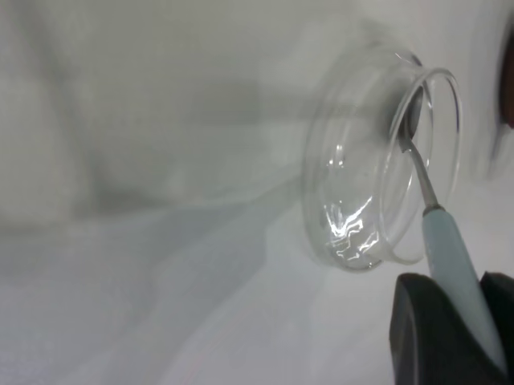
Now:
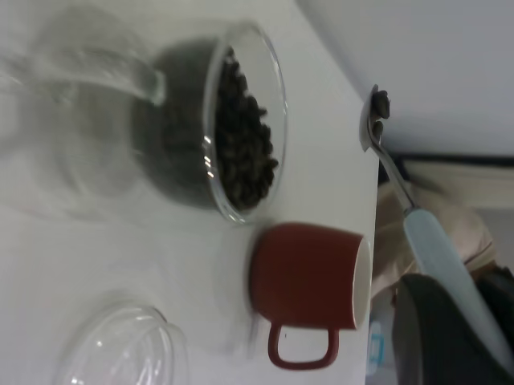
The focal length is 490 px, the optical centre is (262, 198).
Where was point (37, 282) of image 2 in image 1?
out of view
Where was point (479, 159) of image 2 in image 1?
out of view
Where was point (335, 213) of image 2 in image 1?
out of view
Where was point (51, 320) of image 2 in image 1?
[309, 42]
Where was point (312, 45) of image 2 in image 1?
out of view
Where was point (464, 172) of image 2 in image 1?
out of view
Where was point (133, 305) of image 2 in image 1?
[391, 58]
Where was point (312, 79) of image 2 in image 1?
out of view
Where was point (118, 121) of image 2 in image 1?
out of view
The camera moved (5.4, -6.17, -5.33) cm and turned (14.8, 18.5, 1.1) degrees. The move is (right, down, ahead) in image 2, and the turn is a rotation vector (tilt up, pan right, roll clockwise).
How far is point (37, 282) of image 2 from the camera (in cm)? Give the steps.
In image 1: out of view, so can't triangulate
Depth ≈ 20.9 cm
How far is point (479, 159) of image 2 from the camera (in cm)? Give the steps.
In image 1: out of view, so can't triangulate
Depth ≈ 118.9 cm
